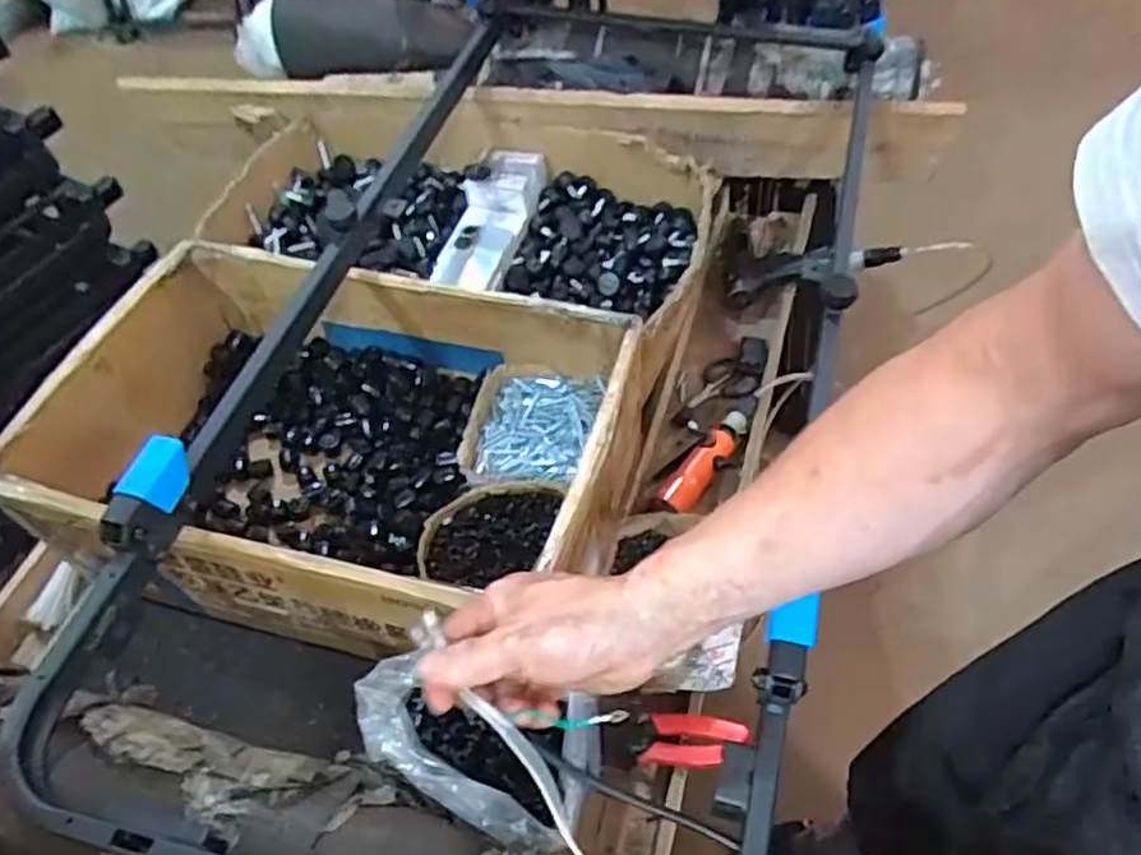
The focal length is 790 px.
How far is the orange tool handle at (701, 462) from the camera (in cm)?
90.1
